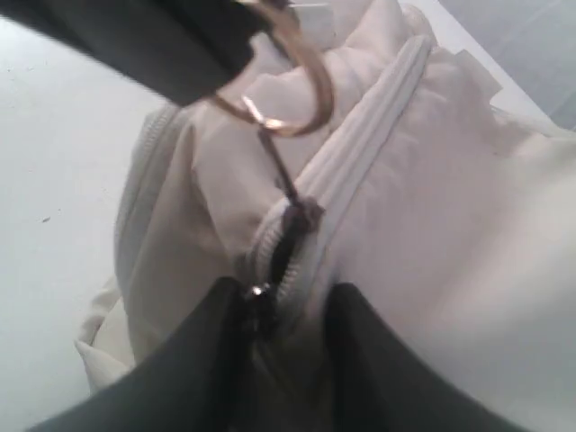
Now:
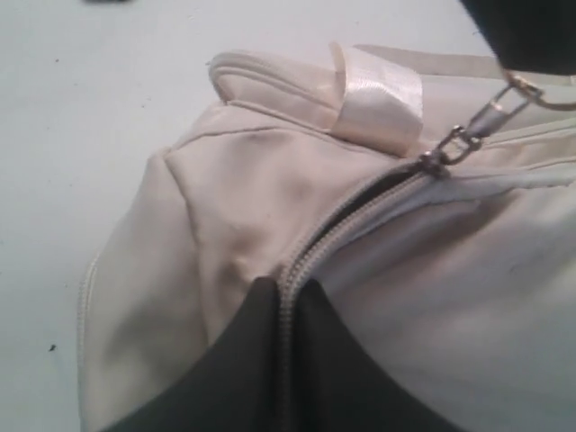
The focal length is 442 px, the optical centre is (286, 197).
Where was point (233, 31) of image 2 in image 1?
[58, 191]
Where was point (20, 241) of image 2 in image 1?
out of view
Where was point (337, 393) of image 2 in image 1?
on the gripper
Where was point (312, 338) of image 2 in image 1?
on the gripper
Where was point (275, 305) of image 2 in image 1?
on the gripper
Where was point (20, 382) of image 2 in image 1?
out of view
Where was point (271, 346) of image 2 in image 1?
on the gripper
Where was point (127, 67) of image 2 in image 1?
out of view
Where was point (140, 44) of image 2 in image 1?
out of view
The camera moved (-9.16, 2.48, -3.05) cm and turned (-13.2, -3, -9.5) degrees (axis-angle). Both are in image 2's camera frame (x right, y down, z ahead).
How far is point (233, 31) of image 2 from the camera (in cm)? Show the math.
Same point in image 1: (58, 191)
Lens distortion: small
With the camera's turn undone = (58, 191) rotated by (13.2, 3, 9.5) degrees = (91, 52)
Parallax in x = 91 - 233 = -142 px
Pixels from centre = 91 - 286 = -195 px
Depth = (focal length * move right - pixels from centre * move ahead) / parallax = (442 * (-9.16) - (-195) * (-3.05)) / (-142) = (-4048.72 - 594.75) / (-142) = -4643.47 / (-142) = 32.7 cm
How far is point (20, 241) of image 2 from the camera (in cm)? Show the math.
Same point in image 1: out of view, so can't triangulate
Estimated depth ≈ 24.6 cm
